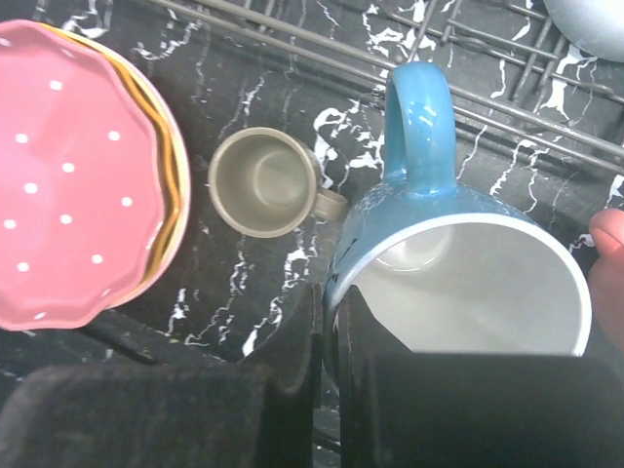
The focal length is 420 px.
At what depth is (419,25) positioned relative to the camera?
0.272 m

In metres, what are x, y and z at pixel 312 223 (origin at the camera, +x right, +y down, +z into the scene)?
(0.001, -0.007, 0.311)

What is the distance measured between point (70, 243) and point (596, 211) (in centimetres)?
35.7

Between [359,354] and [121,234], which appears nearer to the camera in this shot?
[359,354]

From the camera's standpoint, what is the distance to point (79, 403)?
0.033 meters

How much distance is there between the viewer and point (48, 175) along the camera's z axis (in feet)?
0.959

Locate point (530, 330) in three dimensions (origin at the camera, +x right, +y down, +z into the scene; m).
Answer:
(0.077, 0.034, 0.143)

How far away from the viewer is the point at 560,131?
0.258 metres

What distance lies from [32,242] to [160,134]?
0.121 meters

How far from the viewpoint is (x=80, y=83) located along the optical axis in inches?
10.91

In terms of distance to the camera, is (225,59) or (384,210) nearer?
(384,210)

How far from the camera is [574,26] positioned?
0.238 m

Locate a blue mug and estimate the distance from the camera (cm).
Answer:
[457,263], 17.9 cm

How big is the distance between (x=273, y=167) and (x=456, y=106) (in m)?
0.128

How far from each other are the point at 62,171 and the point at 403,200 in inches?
9.94

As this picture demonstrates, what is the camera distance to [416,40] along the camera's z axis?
0.894 feet

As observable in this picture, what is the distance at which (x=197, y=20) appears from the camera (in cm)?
30.3

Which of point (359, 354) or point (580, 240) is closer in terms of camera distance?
point (359, 354)
